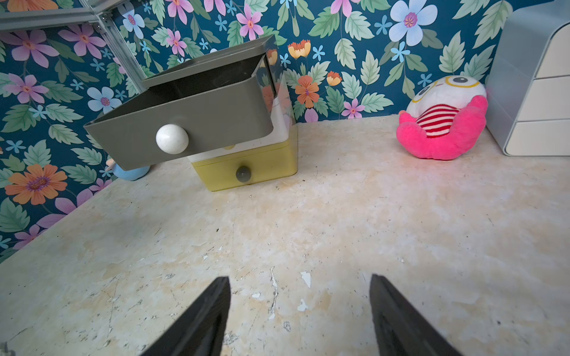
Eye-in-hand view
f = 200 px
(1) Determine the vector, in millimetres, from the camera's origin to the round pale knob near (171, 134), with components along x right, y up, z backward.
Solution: (-125, 37, -202)
